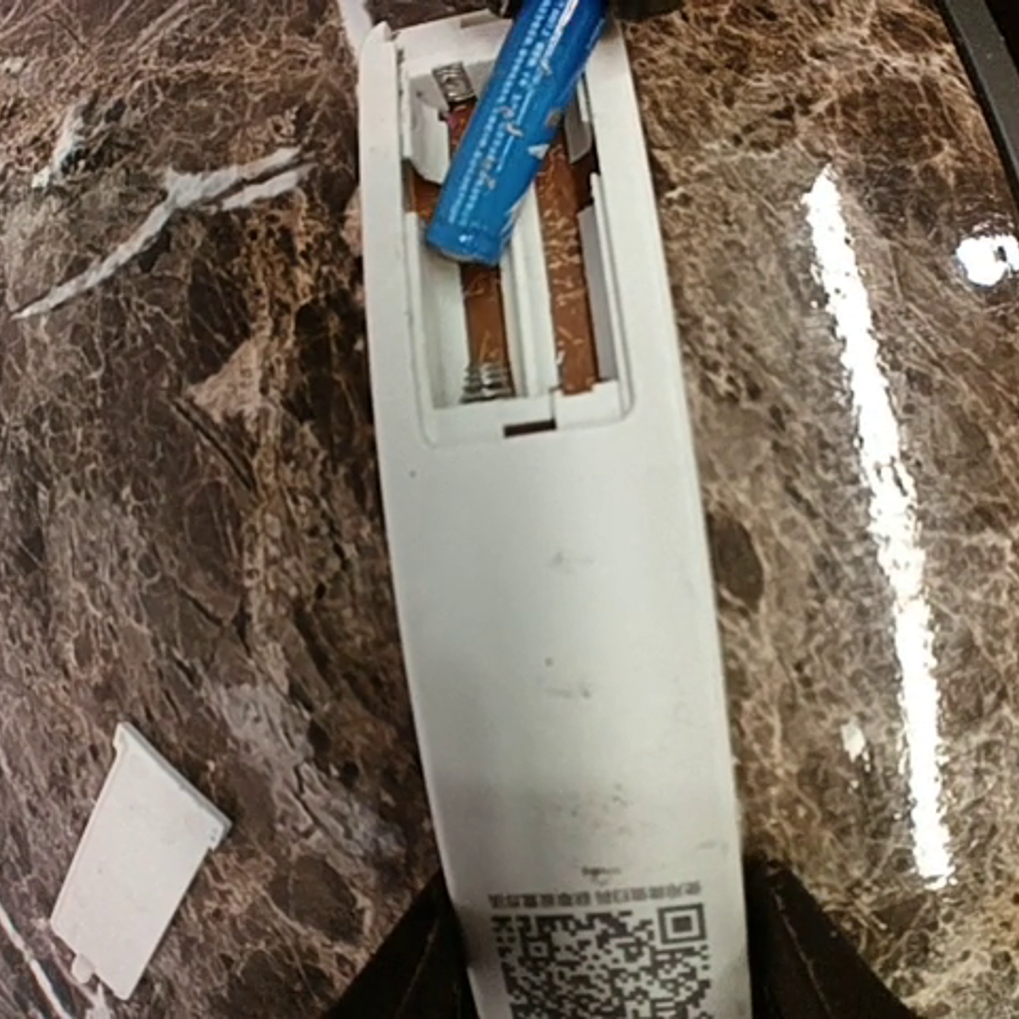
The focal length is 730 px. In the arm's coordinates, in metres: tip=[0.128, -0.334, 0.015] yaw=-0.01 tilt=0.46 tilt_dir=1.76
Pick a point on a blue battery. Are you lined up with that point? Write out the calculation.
Blue battery: at (555, 32)
Where the gripper would land: (613, 898)
Offset right in the picture ≈ -0.003 m
Offset up in the picture ≈ 0.110 m
Picture right, in the arm's axes = (cos(yaw), sin(yaw)) = (cos(-0.01), sin(-0.01)) = (1.000, -0.010)
Picture up, in the arm's axes = (-sin(yaw), cos(yaw)) = (0.010, 1.000)
Move = offset right * picture right + offset up * picture up = -0.003 * (1.000, -0.010) + 0.110 * (0.010, 1.000) = (-0.002, 0.110) m
New position = tip + move = (0.128, -0.334) + (-0.002, 0.110) = (0.126, -0.224) m
Length of the move = sqrt((-0.002)^2 + 0.110^2) = 0.110 m
Lined up (within 0.02 m)? 0.110 >= 0.02, so no
